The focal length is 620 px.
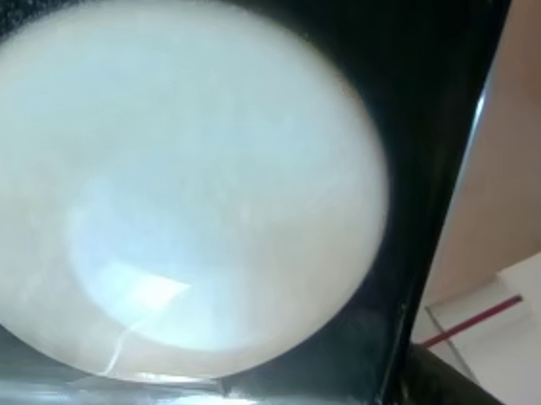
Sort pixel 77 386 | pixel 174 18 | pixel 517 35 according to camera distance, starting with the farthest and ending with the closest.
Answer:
pixel 517 35
pixel 77 386
pixel 174 18

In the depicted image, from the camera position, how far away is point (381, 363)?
9.3 centimetres

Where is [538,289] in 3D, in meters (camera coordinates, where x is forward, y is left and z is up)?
(2.993, -1.137, -0.370)

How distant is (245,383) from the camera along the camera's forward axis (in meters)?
0.09

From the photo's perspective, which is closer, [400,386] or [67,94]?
[67,94]

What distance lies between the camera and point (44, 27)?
63 millimetres

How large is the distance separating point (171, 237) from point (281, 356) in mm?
25

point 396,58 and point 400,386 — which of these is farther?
point 400,386

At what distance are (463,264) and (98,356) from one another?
0.95 m

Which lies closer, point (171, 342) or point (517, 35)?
point (171, 342)

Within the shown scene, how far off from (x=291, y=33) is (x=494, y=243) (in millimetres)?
963

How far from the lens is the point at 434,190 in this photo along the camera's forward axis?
0.264 feet

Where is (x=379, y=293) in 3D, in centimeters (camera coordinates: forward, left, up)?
(8.6, -1.4, -1.2)

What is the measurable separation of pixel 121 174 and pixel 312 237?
0.03 metres

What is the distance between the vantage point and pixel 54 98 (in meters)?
0.07

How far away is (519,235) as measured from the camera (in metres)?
0.97

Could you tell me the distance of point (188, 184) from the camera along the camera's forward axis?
7.3 cm

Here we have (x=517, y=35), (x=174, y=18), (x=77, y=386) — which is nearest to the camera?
(x=174, y=18)

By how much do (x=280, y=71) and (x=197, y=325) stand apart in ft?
0.11

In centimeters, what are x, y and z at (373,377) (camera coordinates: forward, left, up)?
(9.4, -1.4, -2.5)

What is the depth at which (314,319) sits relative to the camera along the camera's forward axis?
8.5 cm

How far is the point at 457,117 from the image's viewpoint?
0.250ft
